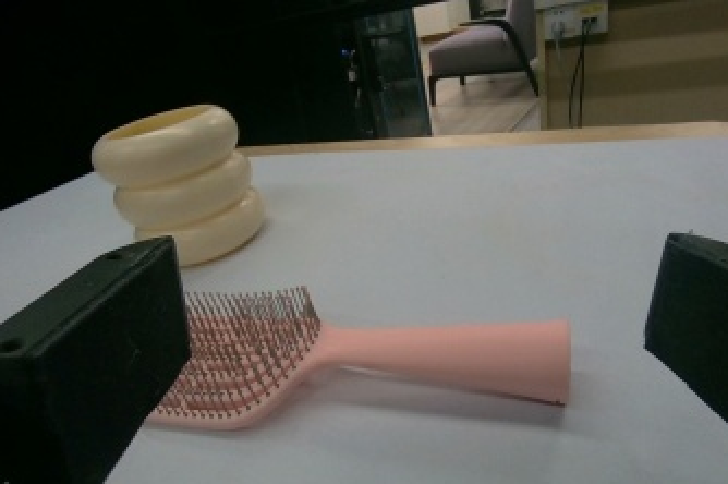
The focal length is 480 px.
the cup width estimate: 3.8 in
the cup vs the brush farther: the cup
